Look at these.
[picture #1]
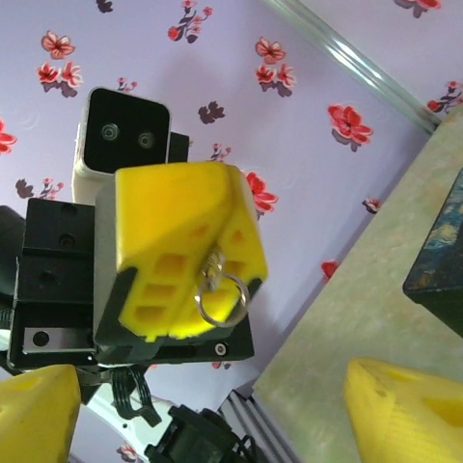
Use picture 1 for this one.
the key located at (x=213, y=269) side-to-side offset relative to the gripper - Right by 0.1 cm.
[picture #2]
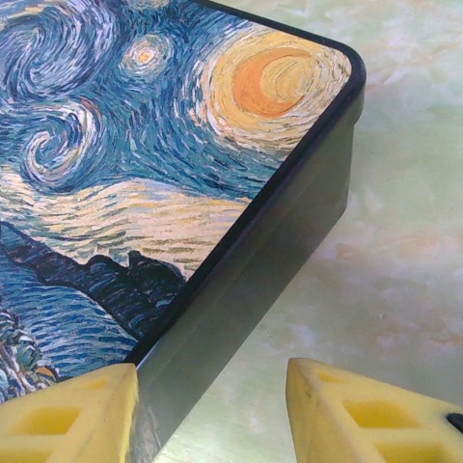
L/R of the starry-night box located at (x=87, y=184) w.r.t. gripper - Left.
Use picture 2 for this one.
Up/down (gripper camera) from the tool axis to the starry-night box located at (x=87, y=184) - Up.
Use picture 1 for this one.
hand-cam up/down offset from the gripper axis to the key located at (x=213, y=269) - Up by 1.5 cm.
